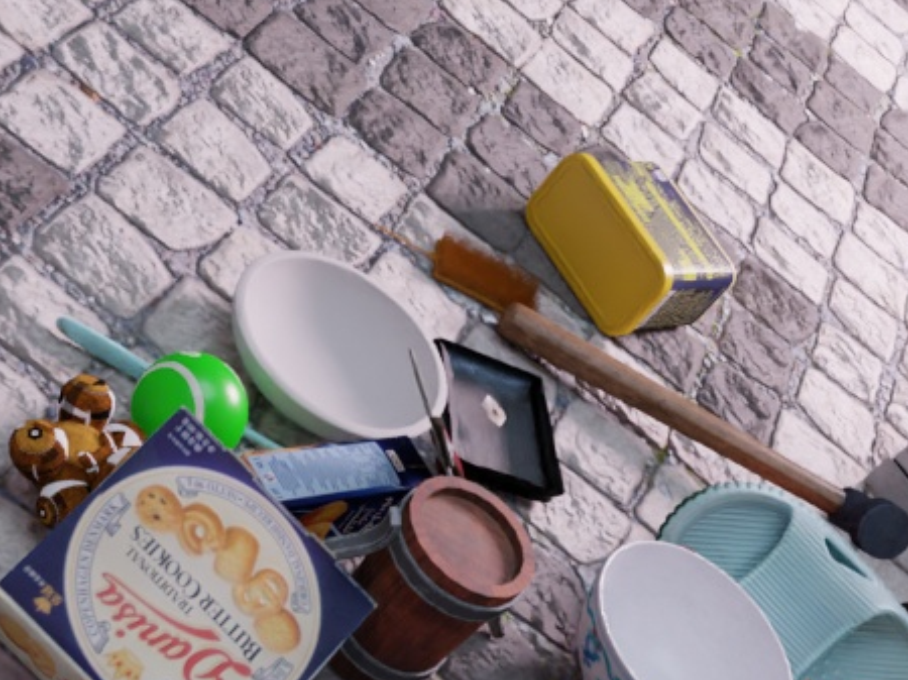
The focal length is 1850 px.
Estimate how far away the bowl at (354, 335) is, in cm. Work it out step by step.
Opposite edges: (236, 346), (436, 346)
Actual size across the view ≈ 12.4 cm
Size in pixels = 436 − 236 = 200 px
Distance = focal length × actual size / size in pixels = 1850 × 12.4 / 200 = 114.7 cm
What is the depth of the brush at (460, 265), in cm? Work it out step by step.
Opposite edges: (383, 229), (536, 309)
Actual size across the view ≈ 12.3 cm
Size in pixels = √((536 − 383)² + (309 − 229)²) = 173 px
Distance = focal length × actual size / size in pixels = 1850 × 12.3 / 173 = 131.5 cm
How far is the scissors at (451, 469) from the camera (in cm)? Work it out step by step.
Opposite edges: (415, 352), (501, 633)
Actual size across the view ≈ 17.2 cm
Size in pixels = √((501 − 415)² + (633 − 352)²) = 294 px
Distance = focal length × actual size / size in pixels = 1850 × 17.2 / 294 = 108.2 cm
